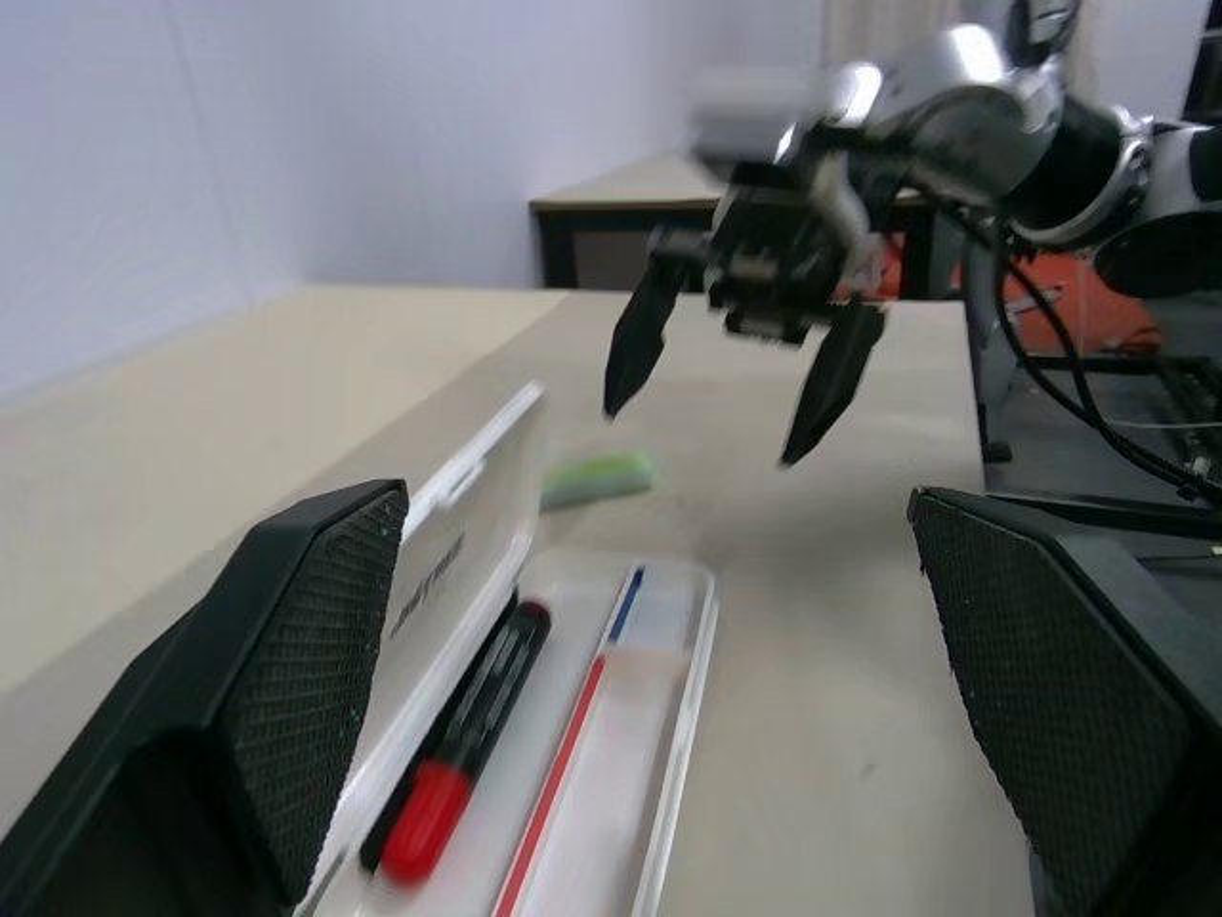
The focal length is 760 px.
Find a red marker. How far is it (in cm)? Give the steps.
Pixel: (443, 784)
Opposite edges: (446, 731), (489, 752)
Apparent span = sqrt((489 - 446)^2 + (752 - 731)^2) = 48 px
Physical span ≈ 1.6 cm
Depth = focal length * physical span / apparent span = 760 * 1.6 / 48 = 25.3 cm
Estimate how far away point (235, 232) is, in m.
0.83
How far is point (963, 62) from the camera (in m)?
0.29
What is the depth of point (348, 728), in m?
0.08
